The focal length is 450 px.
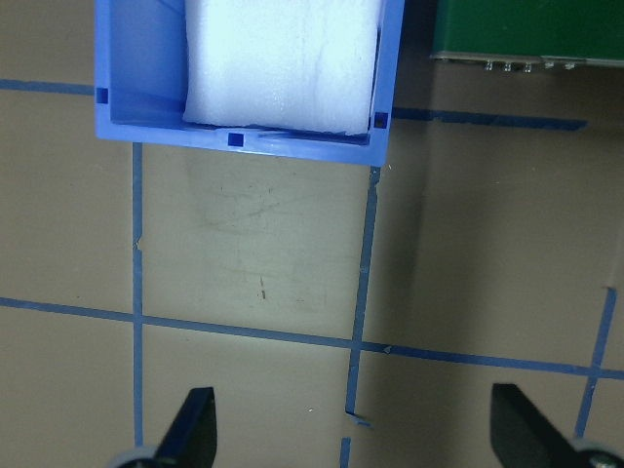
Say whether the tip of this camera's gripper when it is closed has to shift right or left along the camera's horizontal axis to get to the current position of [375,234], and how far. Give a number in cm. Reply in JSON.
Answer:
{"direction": "right", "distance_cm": 4.7}

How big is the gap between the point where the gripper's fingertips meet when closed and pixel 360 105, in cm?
29.2

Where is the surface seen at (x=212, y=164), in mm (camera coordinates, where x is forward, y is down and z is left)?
(445, -68, 103)

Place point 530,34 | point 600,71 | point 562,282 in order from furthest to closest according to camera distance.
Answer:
point 562,282 > point 600,71 > point 530,34

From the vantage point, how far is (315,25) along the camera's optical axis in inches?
15.26

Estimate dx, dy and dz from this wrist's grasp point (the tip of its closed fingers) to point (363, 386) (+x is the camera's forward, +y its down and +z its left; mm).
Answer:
(321, 105, -38)

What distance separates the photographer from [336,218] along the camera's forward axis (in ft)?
1.46

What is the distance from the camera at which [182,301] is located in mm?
481

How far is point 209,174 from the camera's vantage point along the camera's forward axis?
17.60 inches

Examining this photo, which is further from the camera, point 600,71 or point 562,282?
point 562,282

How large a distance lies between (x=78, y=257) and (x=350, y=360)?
310 mm

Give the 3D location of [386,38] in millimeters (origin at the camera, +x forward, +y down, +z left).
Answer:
(282, -122, -44)

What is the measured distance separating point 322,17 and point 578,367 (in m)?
0.42

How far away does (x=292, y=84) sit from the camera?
1.308ft

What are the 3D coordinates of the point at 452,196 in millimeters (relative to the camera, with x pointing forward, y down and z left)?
(428, -35, -130)

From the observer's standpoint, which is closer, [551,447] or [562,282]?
[551,447]

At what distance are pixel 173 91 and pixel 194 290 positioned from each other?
7.95 inches

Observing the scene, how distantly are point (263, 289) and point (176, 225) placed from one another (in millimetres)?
110

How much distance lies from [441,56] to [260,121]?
162mm

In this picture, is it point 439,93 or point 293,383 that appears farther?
point 293,383

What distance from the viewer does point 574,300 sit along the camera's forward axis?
0.44 meters

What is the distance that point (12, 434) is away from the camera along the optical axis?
0.54 m

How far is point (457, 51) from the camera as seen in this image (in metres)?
0.34

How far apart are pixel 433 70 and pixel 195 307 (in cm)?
33.4

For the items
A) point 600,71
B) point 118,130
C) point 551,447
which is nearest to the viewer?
point 551,447

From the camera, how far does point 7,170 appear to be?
0.47m

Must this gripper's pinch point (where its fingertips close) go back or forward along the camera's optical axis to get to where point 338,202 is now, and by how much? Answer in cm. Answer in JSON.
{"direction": "forward", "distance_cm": 28.0}
